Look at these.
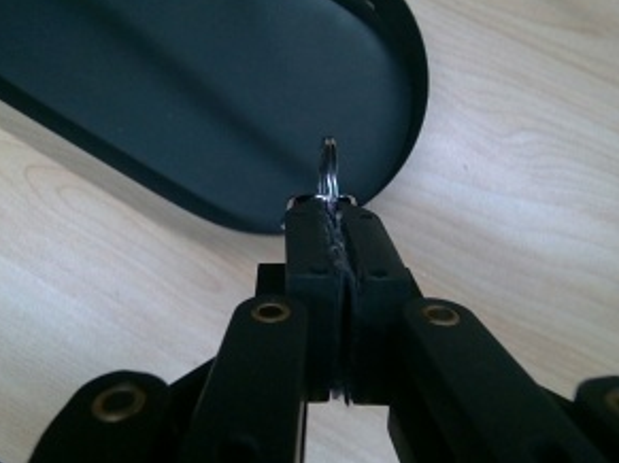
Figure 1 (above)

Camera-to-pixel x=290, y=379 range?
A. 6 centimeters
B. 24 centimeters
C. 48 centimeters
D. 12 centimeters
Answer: A.
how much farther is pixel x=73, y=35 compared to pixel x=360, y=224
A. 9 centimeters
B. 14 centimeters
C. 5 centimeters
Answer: B.
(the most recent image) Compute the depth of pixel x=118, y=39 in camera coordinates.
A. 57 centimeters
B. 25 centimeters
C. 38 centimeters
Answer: B.
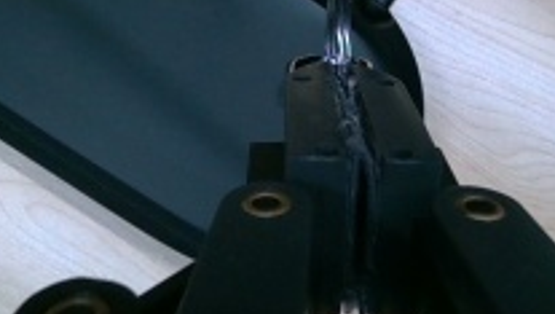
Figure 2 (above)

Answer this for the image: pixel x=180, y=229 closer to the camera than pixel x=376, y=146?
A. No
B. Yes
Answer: A.
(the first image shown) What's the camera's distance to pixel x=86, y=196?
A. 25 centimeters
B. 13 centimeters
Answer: A.
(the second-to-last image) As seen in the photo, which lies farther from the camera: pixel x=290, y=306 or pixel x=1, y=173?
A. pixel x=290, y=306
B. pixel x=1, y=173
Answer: B.
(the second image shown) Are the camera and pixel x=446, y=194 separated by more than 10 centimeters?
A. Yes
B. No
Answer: B.
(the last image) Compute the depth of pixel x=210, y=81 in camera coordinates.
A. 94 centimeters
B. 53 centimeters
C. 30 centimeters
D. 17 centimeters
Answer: C.
